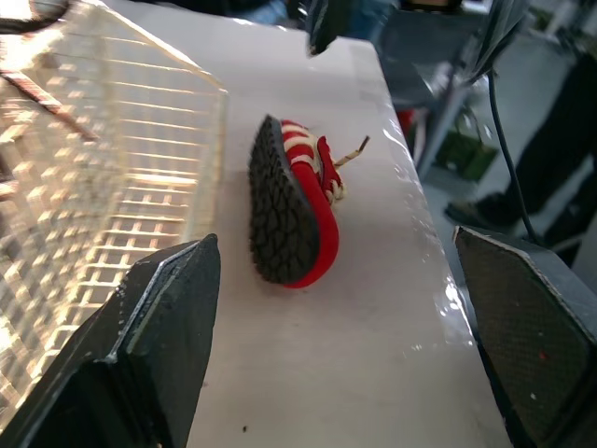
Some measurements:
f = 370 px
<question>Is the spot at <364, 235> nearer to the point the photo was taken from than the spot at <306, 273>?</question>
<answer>Nope.</answer>
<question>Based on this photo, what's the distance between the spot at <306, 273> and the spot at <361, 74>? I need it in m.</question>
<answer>About 0.393m.</answer>
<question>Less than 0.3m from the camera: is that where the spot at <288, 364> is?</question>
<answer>Yep.</answer>
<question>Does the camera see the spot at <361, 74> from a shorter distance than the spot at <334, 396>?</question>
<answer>Nope.</answer>
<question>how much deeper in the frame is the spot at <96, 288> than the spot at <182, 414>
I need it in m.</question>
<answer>About 0.154m.</answer>
